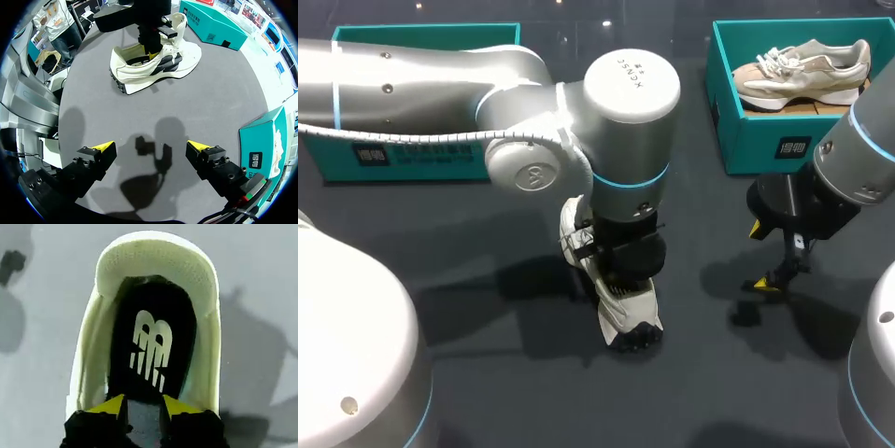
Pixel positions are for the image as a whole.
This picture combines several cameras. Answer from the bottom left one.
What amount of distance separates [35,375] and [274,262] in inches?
12.36

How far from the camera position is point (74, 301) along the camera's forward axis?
0.169 m

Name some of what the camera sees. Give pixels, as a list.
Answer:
- black insole (150, 348)

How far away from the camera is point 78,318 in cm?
17.1

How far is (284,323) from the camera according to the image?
0.566 ft

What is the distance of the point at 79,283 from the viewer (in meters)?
0.168

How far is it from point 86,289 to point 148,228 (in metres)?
0.090

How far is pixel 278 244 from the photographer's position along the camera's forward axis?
0.163 m

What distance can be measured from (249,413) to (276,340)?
0.094m

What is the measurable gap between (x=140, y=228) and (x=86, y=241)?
0.194 ft

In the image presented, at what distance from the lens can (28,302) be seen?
0.553 ft

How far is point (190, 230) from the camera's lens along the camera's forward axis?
0.537 ft

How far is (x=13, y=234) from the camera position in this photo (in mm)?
160

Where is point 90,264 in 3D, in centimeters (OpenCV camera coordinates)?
(-6.0, -7.2, 16.6)

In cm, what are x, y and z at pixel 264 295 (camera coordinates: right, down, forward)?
(13.0, -4.5, 17.0)
